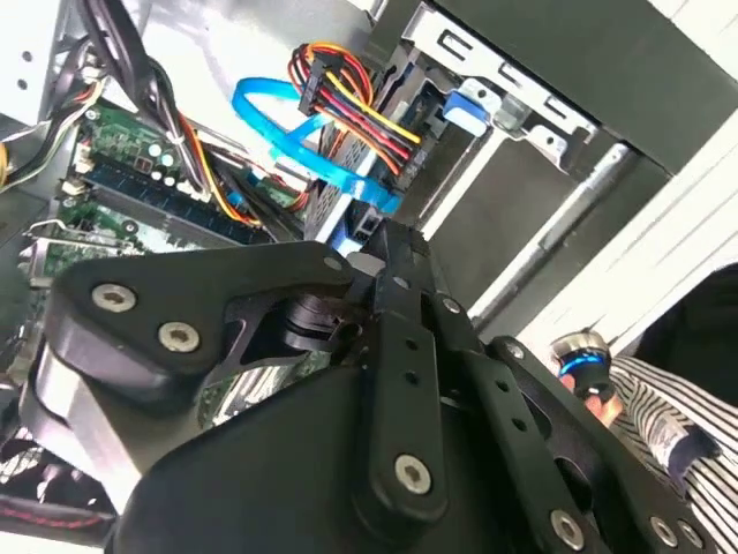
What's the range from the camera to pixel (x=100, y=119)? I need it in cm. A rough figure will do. ~30 centimeters
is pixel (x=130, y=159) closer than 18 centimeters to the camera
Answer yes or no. no
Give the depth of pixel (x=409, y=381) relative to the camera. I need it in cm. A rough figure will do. ~8 centimeters
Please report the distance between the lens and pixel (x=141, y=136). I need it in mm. ~308 millimeters
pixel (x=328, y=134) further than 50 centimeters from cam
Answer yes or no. no
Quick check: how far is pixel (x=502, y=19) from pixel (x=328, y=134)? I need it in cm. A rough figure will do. ~15 centimeters
